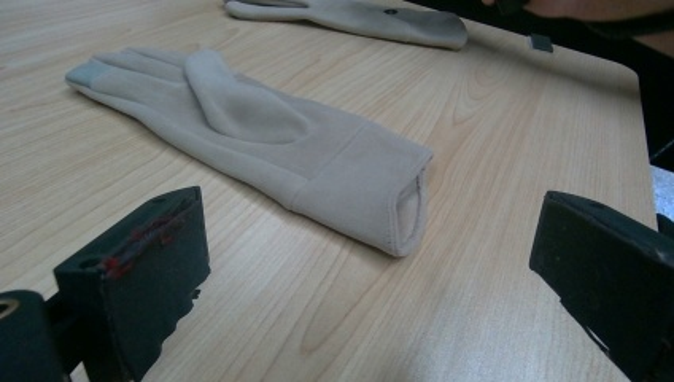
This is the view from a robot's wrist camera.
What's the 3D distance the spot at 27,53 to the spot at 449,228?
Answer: about 0.319 m
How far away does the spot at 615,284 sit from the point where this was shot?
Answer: about 0.067 m
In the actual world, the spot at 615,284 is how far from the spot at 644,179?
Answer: about 0.213 m
